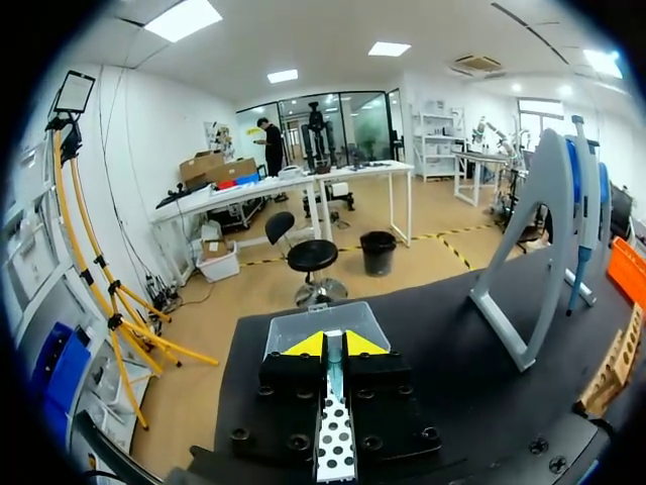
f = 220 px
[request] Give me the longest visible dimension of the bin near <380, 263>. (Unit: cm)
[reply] The estimated length of the bin near <380, 263> is 33.0 centimetres.
